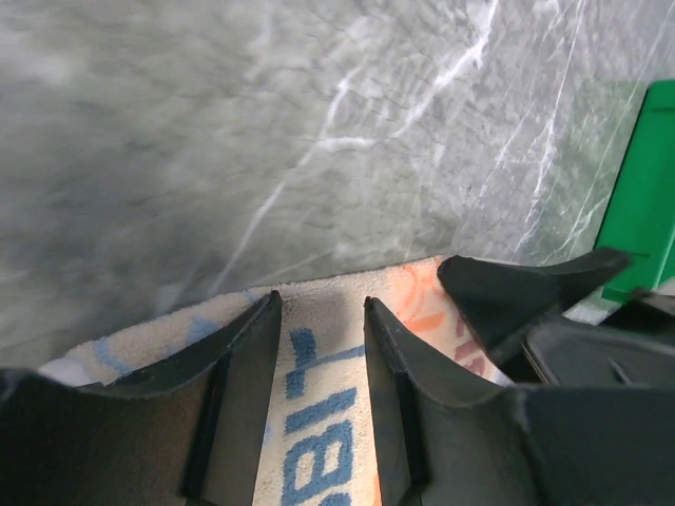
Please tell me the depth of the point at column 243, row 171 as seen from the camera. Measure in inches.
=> 5.2 in
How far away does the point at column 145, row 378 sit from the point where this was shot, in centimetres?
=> 7.4 cm
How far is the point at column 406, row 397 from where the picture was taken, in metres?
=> 0.066 m
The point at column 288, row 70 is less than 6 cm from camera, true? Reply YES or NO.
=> NO
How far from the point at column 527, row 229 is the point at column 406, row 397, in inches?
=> 10.6 in
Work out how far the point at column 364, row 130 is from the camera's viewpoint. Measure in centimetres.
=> 16.6 cm
